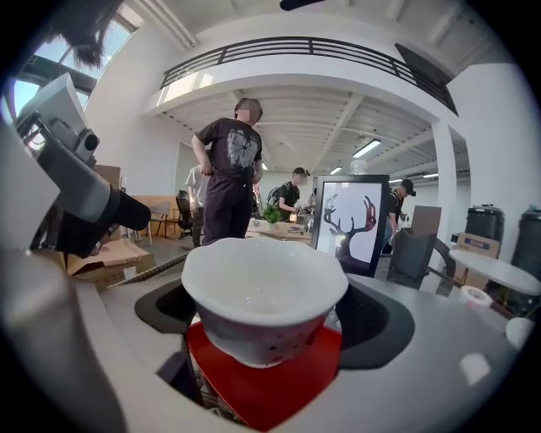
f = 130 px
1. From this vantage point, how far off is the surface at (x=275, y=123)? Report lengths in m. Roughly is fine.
The range from the camera to the surface at (x=275, y=123) is 2.5 meters.
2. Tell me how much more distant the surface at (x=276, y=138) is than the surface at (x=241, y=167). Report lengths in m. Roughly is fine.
The difference in camera distance, the surface at (x=276, y=138) minus the surface at (x=241, y=167), is 2.4 meters.
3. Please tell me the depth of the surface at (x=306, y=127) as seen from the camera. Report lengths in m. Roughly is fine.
The z-distance from the camera to the surface at (x=306, y=127) is 2.6 meters.
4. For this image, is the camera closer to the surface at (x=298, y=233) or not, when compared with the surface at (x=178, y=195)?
yes
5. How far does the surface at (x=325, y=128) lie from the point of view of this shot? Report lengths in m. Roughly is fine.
The z-distance from the camera to the surface at (x=325, y=128) is 2.5 meters.
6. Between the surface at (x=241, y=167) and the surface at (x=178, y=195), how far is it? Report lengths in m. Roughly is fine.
In the real scene, the surface at (x=178, y=195) and the surface at (x=241, y=167) are separated by 2.4 meters, point to point.
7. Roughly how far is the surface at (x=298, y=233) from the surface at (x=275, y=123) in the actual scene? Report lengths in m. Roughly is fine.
The 3D distance between the surface at (x=298, y=233) and the surface at (x=275, y=123) comes to 2.5 meters.
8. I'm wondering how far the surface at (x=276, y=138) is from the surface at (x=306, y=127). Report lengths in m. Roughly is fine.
Measured point to point, the surface at (x=306, y=127) and the surface at (x=276, y=138) are 1.0 meters apart.
